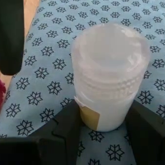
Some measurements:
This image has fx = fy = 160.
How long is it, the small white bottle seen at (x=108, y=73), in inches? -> 2.3 inches.
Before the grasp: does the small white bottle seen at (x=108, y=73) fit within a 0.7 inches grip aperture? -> No.
